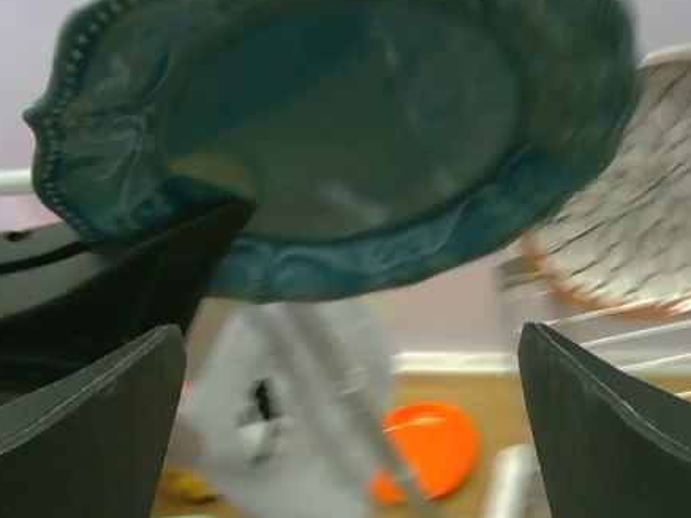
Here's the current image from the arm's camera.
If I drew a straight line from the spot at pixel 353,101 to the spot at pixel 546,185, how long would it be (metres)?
~0.090 metres
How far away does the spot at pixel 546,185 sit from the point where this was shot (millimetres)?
~249 millimetres
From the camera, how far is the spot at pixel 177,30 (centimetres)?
~16.8 centimetres
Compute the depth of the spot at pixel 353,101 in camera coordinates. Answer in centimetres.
~21.4 centimetres
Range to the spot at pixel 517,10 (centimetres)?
~17.4 centimetres
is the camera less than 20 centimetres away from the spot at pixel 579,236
No
